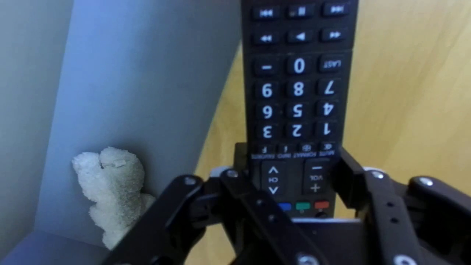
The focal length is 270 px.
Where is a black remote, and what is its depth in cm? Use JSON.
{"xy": [298, 31], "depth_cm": 11.2}
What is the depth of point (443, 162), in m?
0.237
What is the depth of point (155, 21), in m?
0.388
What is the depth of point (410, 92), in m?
0.215
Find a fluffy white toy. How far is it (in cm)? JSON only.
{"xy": [110, 170], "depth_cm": 42.9}
